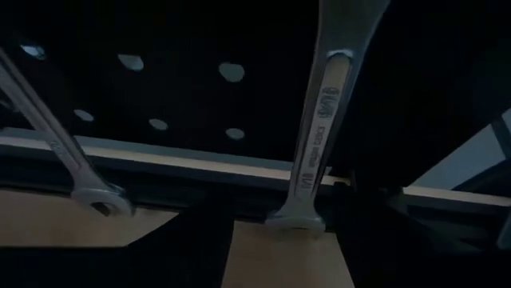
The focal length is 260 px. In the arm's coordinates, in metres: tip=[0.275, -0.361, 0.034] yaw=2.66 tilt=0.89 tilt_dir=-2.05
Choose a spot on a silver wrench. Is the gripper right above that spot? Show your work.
Silver wrench: pixel (97, 194)
Spot straight below the gripper: (282, 189)
Offset right in the image ≈ -0.085 m
Offset up in the image ≈ 0.002 m
Image right, in the arm's axes = (cos(yaw), sin(yaw)) = (cos(2.66), sin(2.66)) = (-0.886, 0.463)
Image up, in the arm's axes = (-sin(yaw), cos(yaw)) = (-0.463, -0.886)
Move = offset right × image right + offset up × image up = -0.085 × (-0.886, 0.463) + 0.002 × (-0.463, -0.886) = (0.074, -0.041) m
Target = tip + move = (0.275, -0.361) + (0.074, -0.041) = (0.349, -0.402) m
Distance to move = √(0.074² + (-0.041)²) = 0.085 m
Lined up (within 0.02 m)? 0.085 ≥ 0.02, so no
